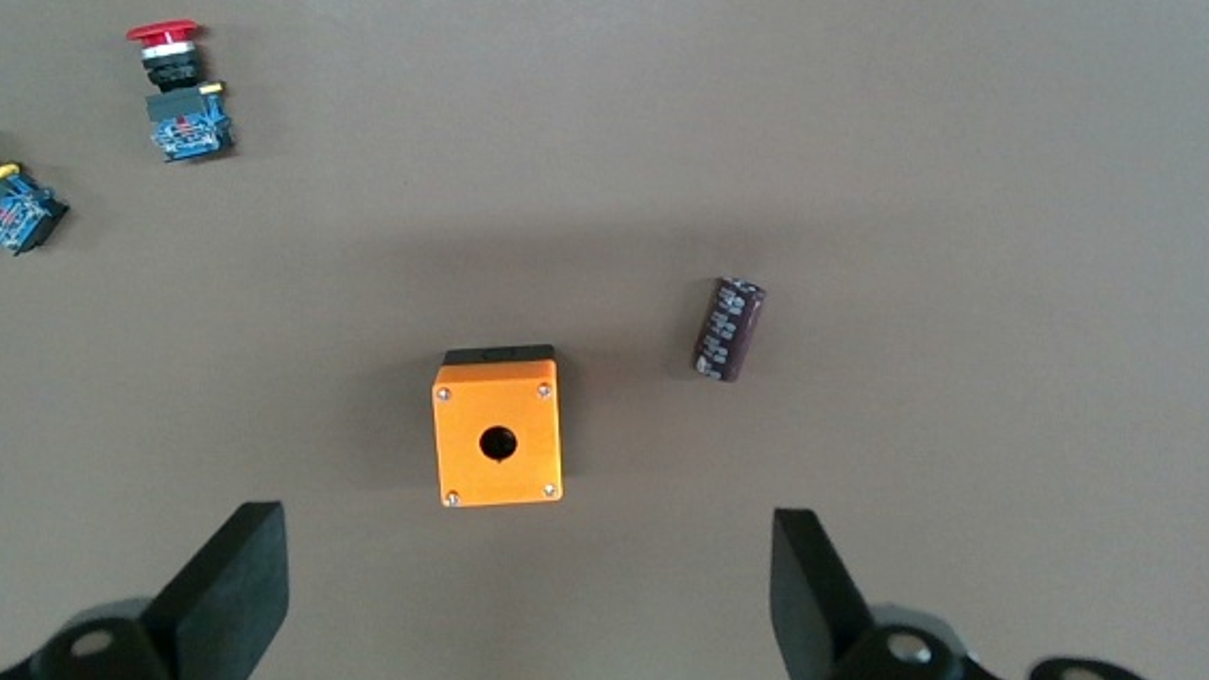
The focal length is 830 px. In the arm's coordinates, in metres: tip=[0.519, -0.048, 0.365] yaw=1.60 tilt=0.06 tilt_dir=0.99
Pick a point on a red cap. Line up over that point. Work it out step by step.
Red cap: at (161, 33)
Where the gripper would land: (542, 236)
Gap right in the image ~ -0.214 m
Gap up in the image ~ 0.126 m
Image right, in the arm's axes = (cos(yaw), sin(yaw)) = (cos(1.60), sin(1.60)) = (-0.029, 1.000)
Image up, in the arm's axes = (-sin(yaw), cos(yaw)) = (-1.000, -0.029)
Move = gap right * image right + gap up * image up = -0.214 * (-0.029, 1.000) + 0.126 * (-1.000, -0.029) = (-0.120, -0.218) m
Target = tip + move = (0.519, -0.048) + (-0.120, -0.218) = (0.399, -0.266) m
Distance to move = sqrt((-0.120)**2 + (-0.218)**2) = 0.249 m
Lined up before moving (within 0.02 m)? 0.249 >= 0.02, so no
